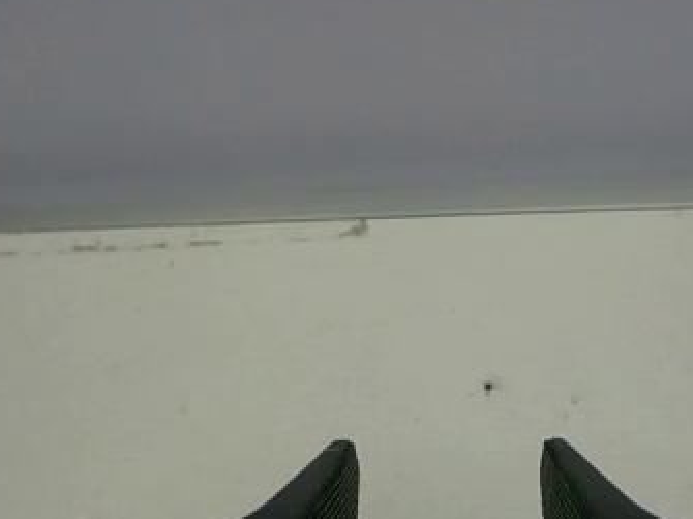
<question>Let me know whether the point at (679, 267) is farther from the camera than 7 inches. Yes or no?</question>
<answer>Yes</answer>
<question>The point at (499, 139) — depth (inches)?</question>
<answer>17.4 inches</answer>
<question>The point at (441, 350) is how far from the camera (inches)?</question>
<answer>15.2 inches</answer>
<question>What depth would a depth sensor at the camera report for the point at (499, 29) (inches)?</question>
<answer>15.5 inches</answer>
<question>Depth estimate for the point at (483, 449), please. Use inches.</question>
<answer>13.7 inches</answer>
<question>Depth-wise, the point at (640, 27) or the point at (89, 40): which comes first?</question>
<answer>The point at (640, 27)</answer>
